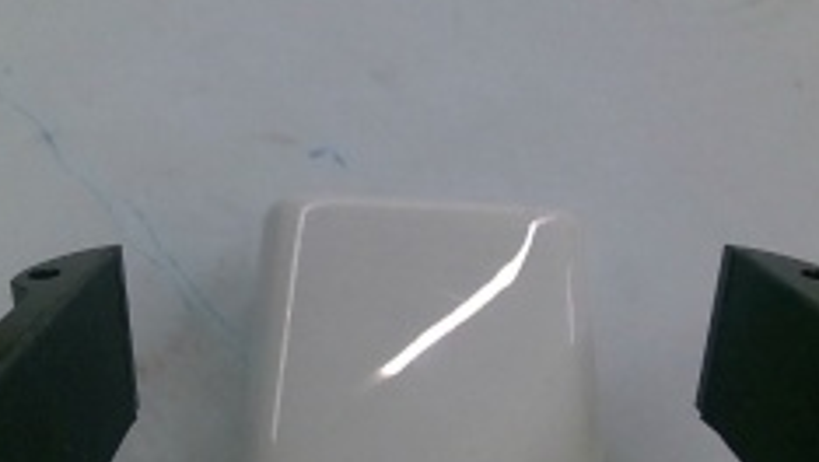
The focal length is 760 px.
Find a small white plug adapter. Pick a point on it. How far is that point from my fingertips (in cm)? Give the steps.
Where the fingertips would meet: at (415, 334), depth ≈ 11.4 cm
Small white plug adapter: at (421, 379), depth ≈ 9.8 cm
Forward = object depth - fingertip depth = 9.8 - 11.4 = -1.6 cm
Right of the fingertips ≈ 0.0 cm
Down from the fingertips ≈ 0.5 cm
Distance = sqrt(forward^2 + right^2 + down^2) = sqrt((-1.6)^2 + 0.0^2 + 0.5^2) = 1.7 cm
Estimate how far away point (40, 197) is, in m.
0.14
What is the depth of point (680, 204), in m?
0.14
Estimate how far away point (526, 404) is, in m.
0.10
